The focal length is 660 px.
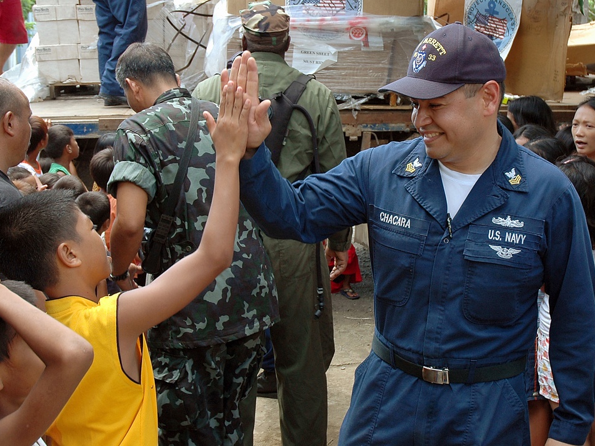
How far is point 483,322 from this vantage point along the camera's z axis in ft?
6.54

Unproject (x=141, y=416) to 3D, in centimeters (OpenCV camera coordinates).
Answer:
(-48, 60, 204)

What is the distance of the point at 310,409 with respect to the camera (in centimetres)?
360

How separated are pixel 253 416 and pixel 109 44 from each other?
156 inches

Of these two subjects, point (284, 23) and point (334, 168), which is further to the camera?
point (284, 23)

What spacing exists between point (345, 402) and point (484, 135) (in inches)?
108

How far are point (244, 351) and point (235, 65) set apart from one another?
1.62 meters

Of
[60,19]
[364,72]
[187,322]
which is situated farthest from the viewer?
[60,19]

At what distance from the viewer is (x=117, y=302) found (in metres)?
1.97

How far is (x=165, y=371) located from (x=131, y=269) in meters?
0.77

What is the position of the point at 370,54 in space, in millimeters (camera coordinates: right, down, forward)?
(523, -1214, 4725)

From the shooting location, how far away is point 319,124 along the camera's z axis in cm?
354

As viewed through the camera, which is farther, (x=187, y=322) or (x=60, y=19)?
(x=60, y=19)

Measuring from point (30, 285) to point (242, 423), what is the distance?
4.95 ft

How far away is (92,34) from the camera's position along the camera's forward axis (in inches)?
260

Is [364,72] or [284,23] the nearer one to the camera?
[284,23]

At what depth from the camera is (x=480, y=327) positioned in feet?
6.56

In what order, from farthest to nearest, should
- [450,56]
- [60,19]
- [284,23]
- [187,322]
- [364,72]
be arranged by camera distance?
1. [60,19]
2. [364,72]
3. [284,23]
4. [187,322]
5. [450,56]

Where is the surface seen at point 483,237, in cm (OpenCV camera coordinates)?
(56, 4, 199)

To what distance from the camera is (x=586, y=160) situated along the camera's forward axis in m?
3.28

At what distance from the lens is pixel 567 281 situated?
6.62 ft

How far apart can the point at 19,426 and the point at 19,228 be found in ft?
2.28

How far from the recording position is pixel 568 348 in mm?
2057
